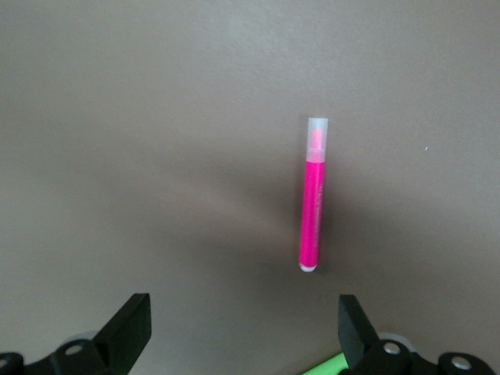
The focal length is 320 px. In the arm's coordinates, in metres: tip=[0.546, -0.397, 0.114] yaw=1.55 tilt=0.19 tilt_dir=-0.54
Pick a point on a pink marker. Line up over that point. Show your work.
Pink marker: pixel (317, 136)
Going straight down, the gripper lands at: (267, 215)
Gap right in the image: about 0.042 m
Gap up in the image: about 0.070 m
Image right, in the arm's axes = (cos(yaw), sin(yaw)) = (cos(1.55), sin(1.55)) = (0.021, 1.000)
Image up, in the arm's axes = (-sin(yaw), cos(yaw)) = (-1.000, 0.021)
Move = gap right * image right + gap up * image up = 0.042 * (0.021, 1.000) + 0.070 * (-1.000, 0.021) = (-0.069, 0.043) m
Target = tip + move = (0.546, -0.397) + (-0.069, 0.043) = (0.477, -0.354) m
Distance to move = sqrt((-0.069)^2 + 0.043^2) = 0.081 m
Lined up to begin with (within 0.02 m)? 0.081 >= 0.02, so no
